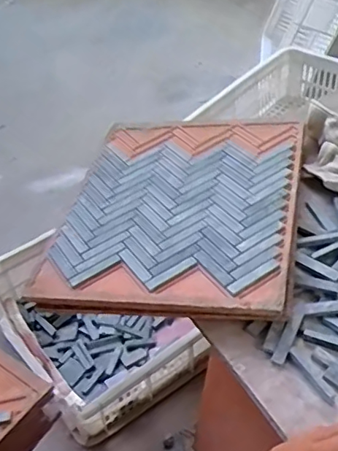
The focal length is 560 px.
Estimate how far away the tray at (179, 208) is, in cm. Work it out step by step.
Edge pixels: (26, 285), (292, 285)
True size: about 36.4 cm
Size in the image = 292 - 26 = 266 px
Distance from the camera = focal length * true size / size in the image = 560 * 36.4 / 266 = 76.6 cm
